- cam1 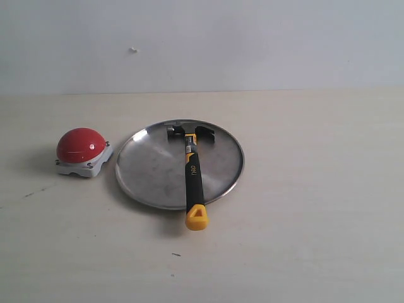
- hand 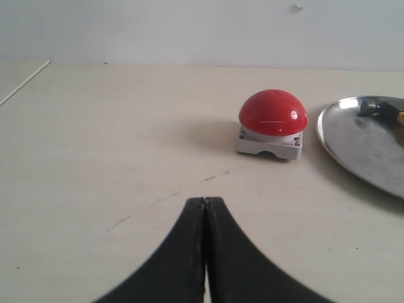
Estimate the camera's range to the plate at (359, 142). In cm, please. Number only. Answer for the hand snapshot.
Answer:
43.4
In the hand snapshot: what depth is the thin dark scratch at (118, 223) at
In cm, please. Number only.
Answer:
32.2
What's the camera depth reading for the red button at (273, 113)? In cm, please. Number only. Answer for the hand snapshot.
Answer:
34.8
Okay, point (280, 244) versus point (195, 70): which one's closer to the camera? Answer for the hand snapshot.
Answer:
point (280, 244)
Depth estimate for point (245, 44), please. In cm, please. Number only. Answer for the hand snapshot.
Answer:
62.9
